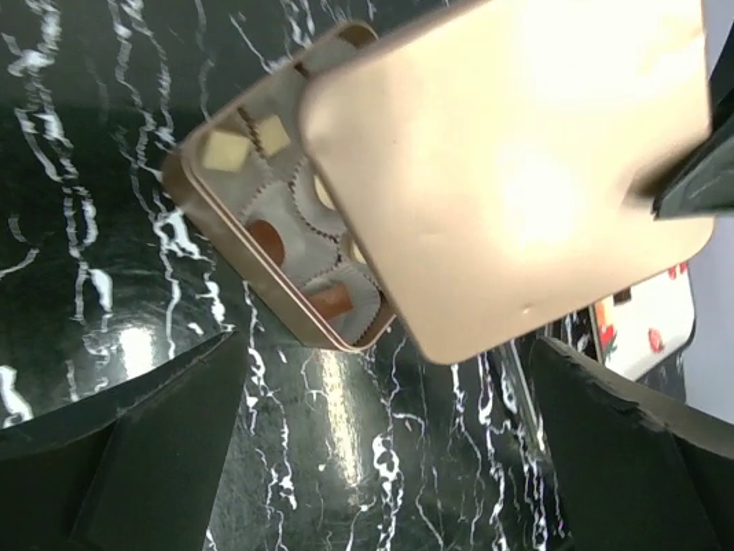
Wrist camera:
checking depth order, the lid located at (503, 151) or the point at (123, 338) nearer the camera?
lid located at (503, 151)
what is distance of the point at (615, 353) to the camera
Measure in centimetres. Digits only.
66.9
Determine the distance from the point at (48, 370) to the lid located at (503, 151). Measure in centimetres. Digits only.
28.6
